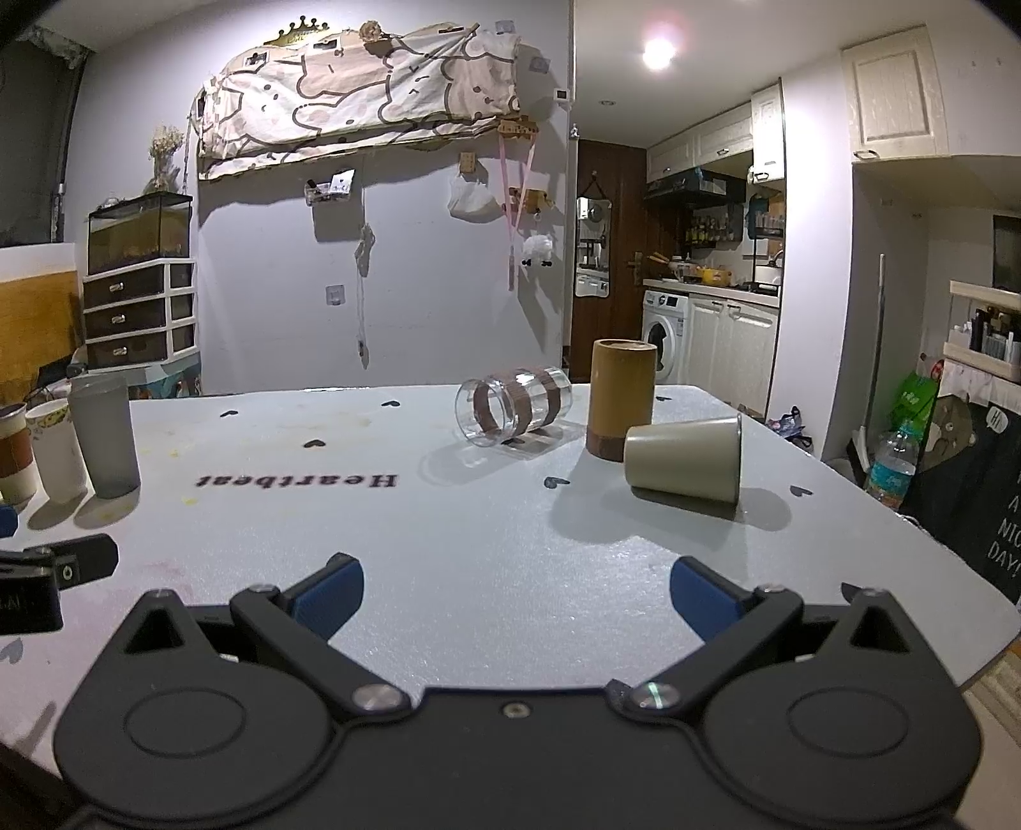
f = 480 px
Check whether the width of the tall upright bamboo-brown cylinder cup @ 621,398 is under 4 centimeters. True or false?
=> false
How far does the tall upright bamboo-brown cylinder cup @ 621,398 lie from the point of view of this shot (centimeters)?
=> roughly 47.1 centimeters
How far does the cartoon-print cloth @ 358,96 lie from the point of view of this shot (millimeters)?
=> roughly 986 millimeters
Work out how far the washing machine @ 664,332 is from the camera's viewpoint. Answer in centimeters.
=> roughly 287.6 centimeters
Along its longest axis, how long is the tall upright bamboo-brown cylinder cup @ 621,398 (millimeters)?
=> roughly 125 millimeters
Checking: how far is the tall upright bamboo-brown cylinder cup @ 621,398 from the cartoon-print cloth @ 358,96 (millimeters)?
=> roughly 1173 millimeters
